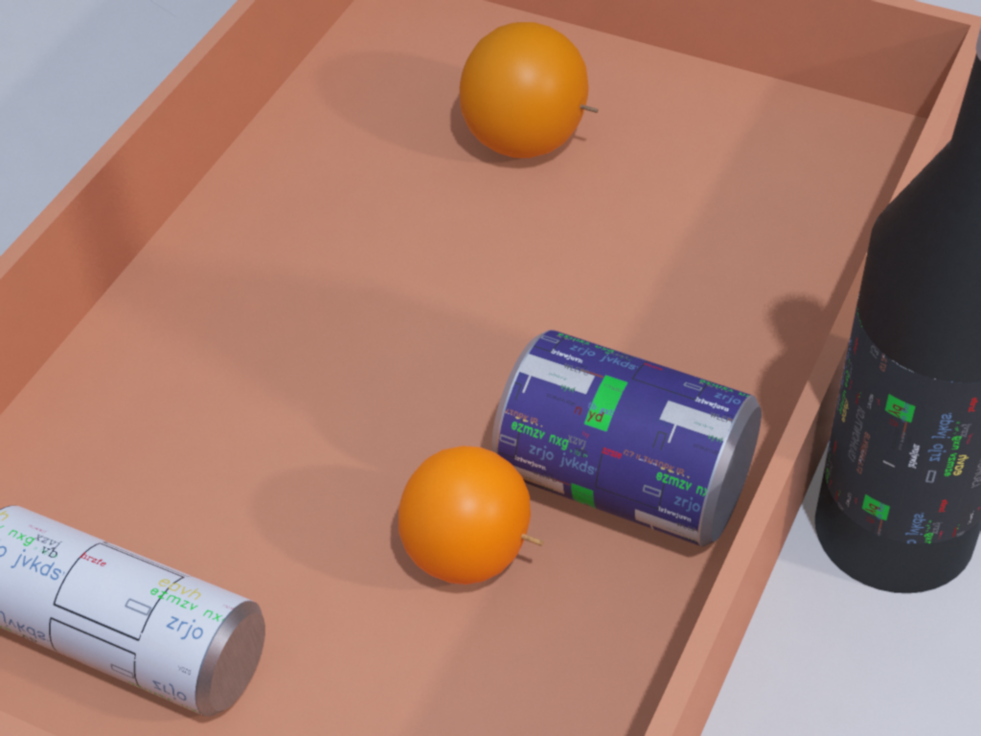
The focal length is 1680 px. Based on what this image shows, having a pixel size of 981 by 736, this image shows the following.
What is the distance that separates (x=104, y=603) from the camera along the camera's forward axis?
2.369ft

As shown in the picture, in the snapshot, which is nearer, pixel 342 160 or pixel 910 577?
pixel 910 577

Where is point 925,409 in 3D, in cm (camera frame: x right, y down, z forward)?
(17.7, 1.7, 68.1)

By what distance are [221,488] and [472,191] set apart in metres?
0.24

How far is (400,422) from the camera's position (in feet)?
2.79

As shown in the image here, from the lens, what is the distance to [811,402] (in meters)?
0.76

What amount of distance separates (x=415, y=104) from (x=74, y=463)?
0.32 m

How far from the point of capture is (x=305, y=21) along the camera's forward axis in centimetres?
103.1

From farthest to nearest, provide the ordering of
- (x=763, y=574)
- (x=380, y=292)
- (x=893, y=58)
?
(x=893, y=58) → (x=380, y=292) → (x=763, y=574)

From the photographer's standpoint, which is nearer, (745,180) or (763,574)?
(763,574)

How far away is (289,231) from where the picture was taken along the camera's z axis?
0.94 m

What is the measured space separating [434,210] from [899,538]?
33.9 cm

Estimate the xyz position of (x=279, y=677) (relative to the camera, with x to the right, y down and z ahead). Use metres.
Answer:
(-0.095, 0.139, 0.754)

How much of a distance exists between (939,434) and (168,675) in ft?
1.11

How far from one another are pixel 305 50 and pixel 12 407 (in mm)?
311

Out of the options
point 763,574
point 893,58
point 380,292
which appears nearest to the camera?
point 763,574

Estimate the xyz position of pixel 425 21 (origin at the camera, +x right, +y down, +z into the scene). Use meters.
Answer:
(-0.041, -0.220, 1.067)

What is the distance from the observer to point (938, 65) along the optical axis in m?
0.96

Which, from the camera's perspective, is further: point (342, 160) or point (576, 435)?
point (342, 160)

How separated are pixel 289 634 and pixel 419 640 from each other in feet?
0.20

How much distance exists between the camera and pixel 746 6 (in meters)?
0.99

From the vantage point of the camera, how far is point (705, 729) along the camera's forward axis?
734 millimetres

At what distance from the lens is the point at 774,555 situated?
0.78 meters
